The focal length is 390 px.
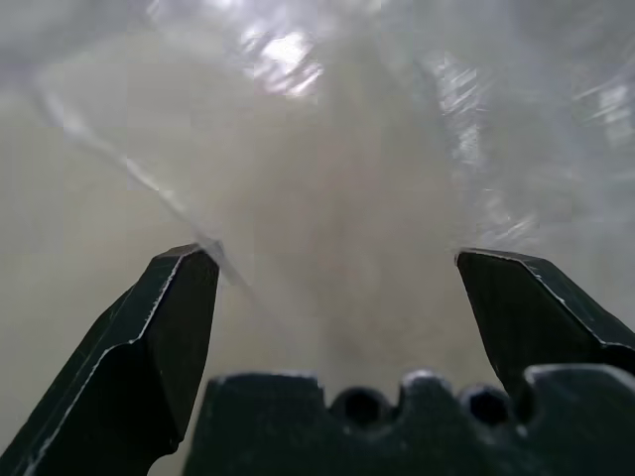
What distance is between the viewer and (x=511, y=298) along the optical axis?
7.7cm

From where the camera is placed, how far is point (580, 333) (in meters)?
0.060

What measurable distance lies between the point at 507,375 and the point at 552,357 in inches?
0.57

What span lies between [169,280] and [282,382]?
28mm

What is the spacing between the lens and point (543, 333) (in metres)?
0.068

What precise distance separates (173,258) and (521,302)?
6.7 centimetres

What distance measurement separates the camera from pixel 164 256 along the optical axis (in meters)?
0.077

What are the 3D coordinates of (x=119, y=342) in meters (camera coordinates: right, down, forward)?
(-0.028, 0.016, 0.057)

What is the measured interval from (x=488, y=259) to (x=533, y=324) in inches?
0.74

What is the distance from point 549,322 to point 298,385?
0.145ft

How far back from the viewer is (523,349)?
0.074 m

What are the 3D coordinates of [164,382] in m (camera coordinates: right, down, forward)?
(-0.023, 0.023, 0.061)

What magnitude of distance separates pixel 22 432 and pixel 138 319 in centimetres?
2.0

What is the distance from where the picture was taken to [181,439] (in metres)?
0.066

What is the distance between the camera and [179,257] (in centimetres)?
7.5

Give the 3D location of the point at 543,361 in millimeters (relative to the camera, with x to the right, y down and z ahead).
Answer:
(40, 22, 68)

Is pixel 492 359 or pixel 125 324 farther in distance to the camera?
pixel 492 359

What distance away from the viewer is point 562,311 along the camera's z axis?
64 millimetres

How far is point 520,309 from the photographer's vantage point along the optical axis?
2.93 inches

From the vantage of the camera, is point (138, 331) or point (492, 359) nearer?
point (138, 331)
